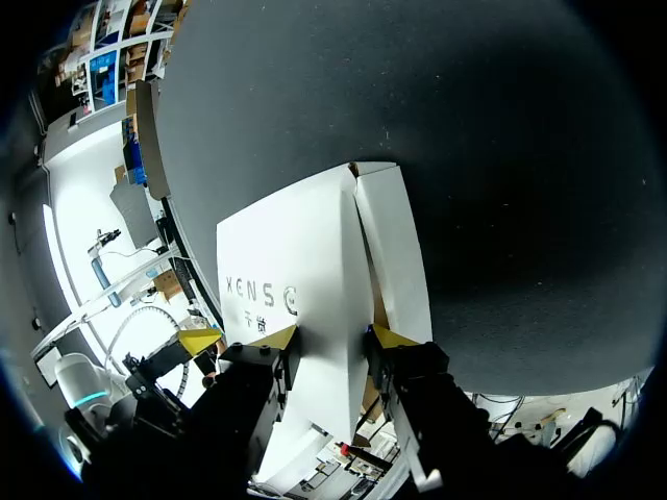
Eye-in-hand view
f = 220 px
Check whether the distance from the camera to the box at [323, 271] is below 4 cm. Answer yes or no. No
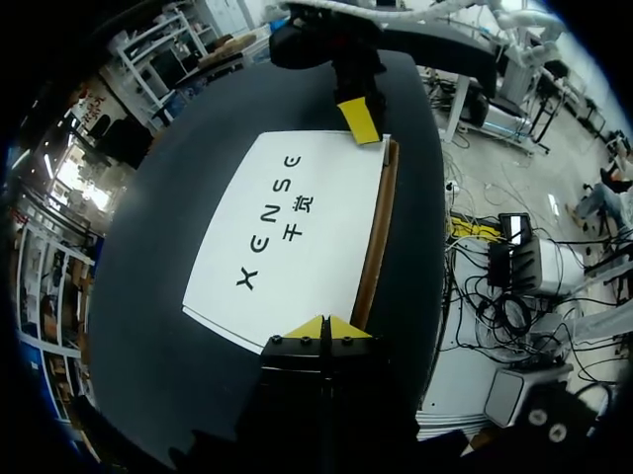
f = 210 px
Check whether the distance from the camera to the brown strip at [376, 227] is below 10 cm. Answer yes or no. No
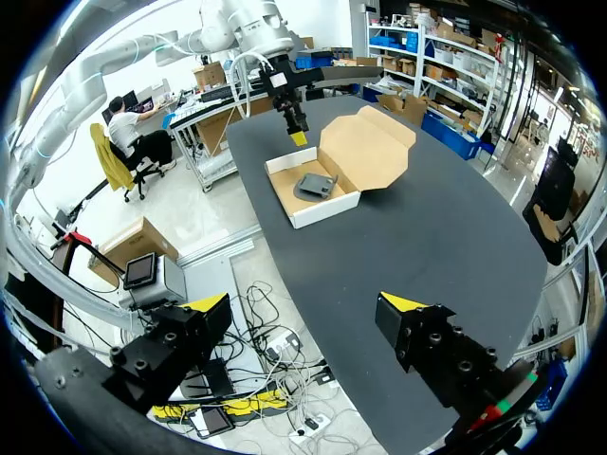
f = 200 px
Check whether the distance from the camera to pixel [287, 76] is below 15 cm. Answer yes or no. No
